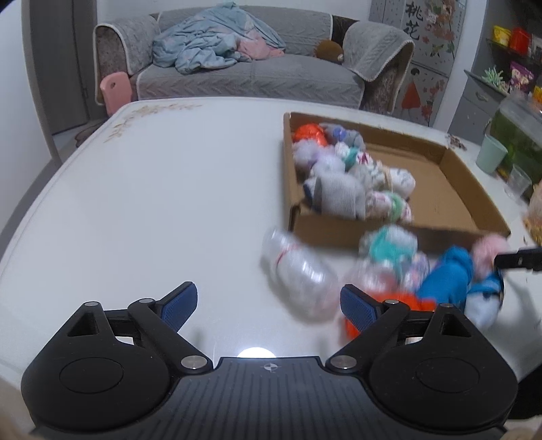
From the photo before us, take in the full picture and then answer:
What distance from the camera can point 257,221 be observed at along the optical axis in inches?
10.62

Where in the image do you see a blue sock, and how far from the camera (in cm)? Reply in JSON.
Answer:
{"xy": [444, 278], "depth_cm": 18.7}

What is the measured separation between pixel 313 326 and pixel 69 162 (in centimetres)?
44.9

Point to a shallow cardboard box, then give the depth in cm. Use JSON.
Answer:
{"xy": [454, 183], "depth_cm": 35.7}

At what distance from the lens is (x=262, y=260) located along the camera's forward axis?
23.6 centimetres

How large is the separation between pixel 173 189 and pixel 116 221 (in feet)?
0.267

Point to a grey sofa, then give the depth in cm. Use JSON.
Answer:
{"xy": [251, 68], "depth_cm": 105.2}

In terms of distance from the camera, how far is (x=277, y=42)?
1.274 metres

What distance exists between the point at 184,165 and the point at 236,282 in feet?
0.649

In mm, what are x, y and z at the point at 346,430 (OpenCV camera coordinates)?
(15, 41, 37)

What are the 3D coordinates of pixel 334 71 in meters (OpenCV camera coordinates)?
(0.336, -0.815, 1.101)

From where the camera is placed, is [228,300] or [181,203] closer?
[228,300]

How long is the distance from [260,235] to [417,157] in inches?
13.75

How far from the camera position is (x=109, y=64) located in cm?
86.5

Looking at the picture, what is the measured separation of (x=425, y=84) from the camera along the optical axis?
1.193 metres

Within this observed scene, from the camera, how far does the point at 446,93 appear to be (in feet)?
3.957

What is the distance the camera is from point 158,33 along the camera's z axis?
3.540ft

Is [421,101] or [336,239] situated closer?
[336,239]

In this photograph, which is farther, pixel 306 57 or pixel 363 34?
pixel 306 57

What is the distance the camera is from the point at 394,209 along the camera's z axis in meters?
0.263
